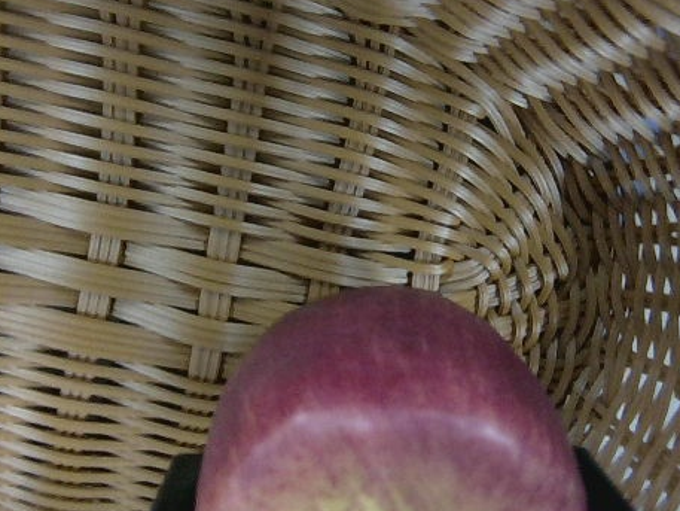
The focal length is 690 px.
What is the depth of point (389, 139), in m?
0.198
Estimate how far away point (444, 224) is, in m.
0.204
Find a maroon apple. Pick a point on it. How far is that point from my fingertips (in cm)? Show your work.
Where the fingertips would meet: at (376, 477), depth ≈ 16.0 cm
Maroon apple: at (387, 447), depth ≈ 11.1 cm
Ahead = object depth − fingertip depth = 11.1 − 16.0 = -4.9 cm
Right of the fingertips ≈ -0.2 cm
Down from the fingertips ≈ -2.2 cm
Total distance = √(ahead² + right² + down²) = √((-4.9)² + (-0.2)² + (-2.2)²) = 5.4 cm
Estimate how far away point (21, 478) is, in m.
0.205
